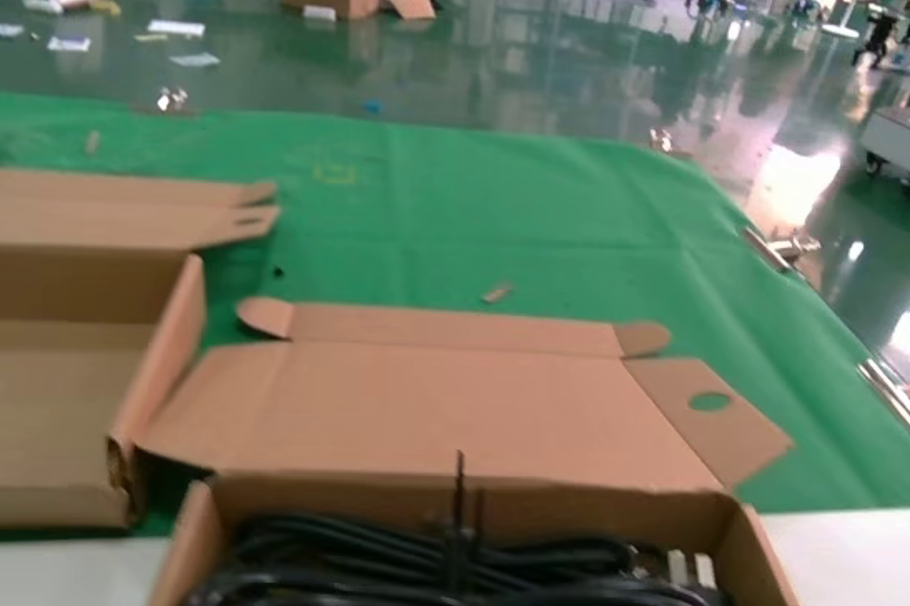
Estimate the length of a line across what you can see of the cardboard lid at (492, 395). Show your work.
True size: about 31.9 cm
Edges: (184, 383), (751, 406)
Size in the image = sqrt((751 - 184)^2 + (406 - 383)^2) = 567 px
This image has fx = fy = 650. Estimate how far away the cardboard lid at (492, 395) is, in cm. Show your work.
Distance from the camera = focal length * true size / size in the image = 650 * 31.9 / 567 = 36.6 cm
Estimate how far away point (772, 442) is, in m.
0.333
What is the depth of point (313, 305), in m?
0.479
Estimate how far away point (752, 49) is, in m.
5.081
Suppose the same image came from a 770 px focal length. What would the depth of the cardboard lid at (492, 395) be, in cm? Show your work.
Distance from the camera = focal length * true size / size in the image = 770 * 31.9 / 567 = 43.3 cm
